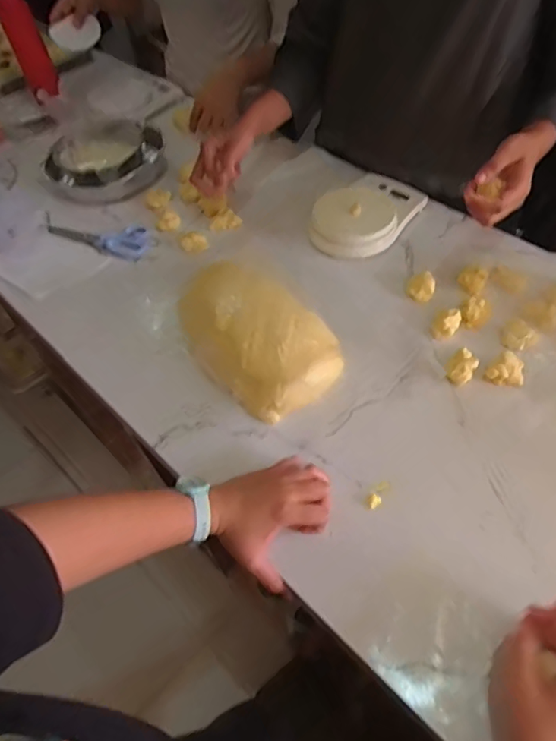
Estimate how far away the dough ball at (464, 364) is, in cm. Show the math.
Opposite edges: (448, 381), (474, 355)
Actual size across the line of sight ≈ 4.5 cm
Size in the image = sqrt((474 - 448)^2 + (381 - 355)^2) = 37 px
Focal length ≈ 500 px
Distance = focal length * actual size / size in the image = 500 * 4.5 / 37 = 60.8 cm
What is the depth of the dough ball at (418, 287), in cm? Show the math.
Opposite edges: (422, 271), (422, 303)
Actual size across the line of sight ≈ 4.4 cm
Size in the image = 303 - 271 = 32 px
Distance = focal length * actual size / size in the image = 500 * 4.4 / 32 = 68.8 cm
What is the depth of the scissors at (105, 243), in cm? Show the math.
Opposite edges: (48, 232), (150, 234)
Actual size across the line of sight ≈ 16.5 cm
Size in the image = sqrt((150 - 48)^2 + (234 - 232)^2) = 102 px
Distance = focal length * actual size / size in the image = 500 * 16.5 / 102 = 80.9 cm
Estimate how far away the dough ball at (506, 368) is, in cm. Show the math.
Opposite edges: (483, 374), (523, 374)
Actual size across the line of sight ≈ 4.8 cm
Size in the image = 523 - 483 = 40 px
Distance = focal length * actual size / size in the image = 500 * 4.8 / 40 = 60.0 cm
